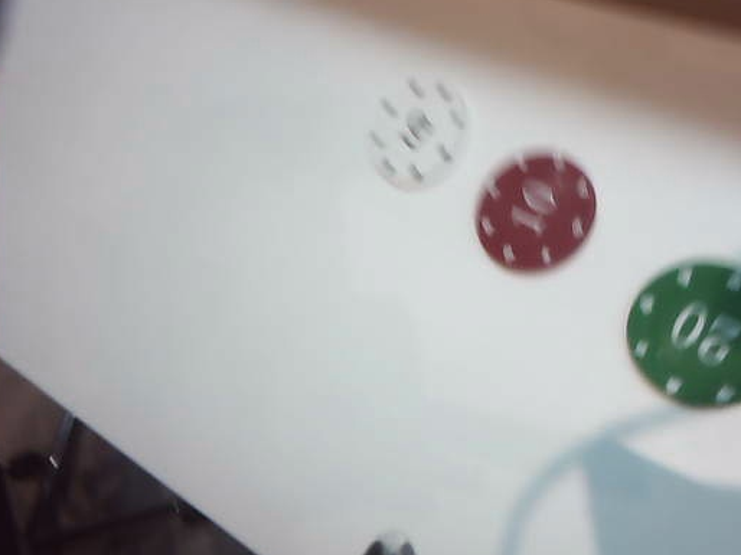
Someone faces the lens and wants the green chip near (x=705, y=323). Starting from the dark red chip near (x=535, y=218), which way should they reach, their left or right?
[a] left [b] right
[a]
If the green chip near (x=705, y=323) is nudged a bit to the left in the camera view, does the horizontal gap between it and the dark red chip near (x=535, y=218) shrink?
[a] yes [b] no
[a]
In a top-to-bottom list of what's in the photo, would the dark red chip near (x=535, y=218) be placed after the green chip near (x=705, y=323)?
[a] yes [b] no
[b]
